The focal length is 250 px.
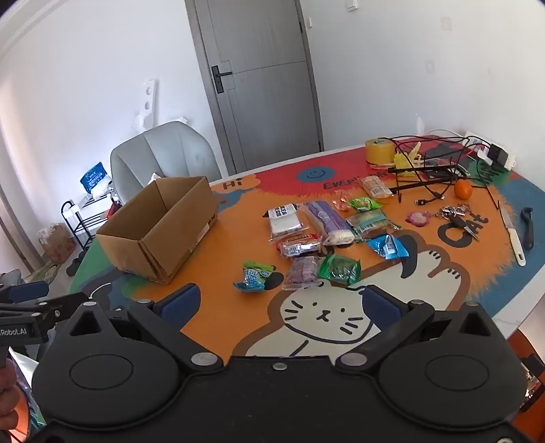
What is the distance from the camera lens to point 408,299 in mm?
295

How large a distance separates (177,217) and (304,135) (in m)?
1.942

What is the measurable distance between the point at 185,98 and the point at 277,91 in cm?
74.2

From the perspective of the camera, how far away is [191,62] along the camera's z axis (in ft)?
5.209

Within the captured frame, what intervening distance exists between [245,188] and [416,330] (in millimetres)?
595

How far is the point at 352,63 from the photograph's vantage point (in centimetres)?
122.3

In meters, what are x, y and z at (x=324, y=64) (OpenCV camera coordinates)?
(0.322, -1.169, 1.582)

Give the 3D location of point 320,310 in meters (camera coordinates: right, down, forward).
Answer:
(0.052, 0.110, 0.312)

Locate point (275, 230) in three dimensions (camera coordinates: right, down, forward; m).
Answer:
(-0.009, 0.010, 0.436)

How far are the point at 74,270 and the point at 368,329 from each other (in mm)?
2380

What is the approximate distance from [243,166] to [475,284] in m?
2.074

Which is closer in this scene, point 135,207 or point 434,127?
point 135,207

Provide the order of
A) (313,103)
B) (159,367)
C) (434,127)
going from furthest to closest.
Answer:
(313,103), (434,127), (159,367)

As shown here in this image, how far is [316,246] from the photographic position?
381 mm

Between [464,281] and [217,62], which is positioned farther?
[217,62]

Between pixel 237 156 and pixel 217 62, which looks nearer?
pixel 217 62

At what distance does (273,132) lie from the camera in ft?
6.769

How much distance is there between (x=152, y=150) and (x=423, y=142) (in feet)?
3.549

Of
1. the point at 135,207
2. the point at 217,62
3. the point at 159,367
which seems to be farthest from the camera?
the point at 217,62

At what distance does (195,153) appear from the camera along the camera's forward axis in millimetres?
1067

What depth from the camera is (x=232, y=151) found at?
207.0 centimetres

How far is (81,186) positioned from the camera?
1841 millimetres

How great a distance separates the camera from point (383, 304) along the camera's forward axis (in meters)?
0.106
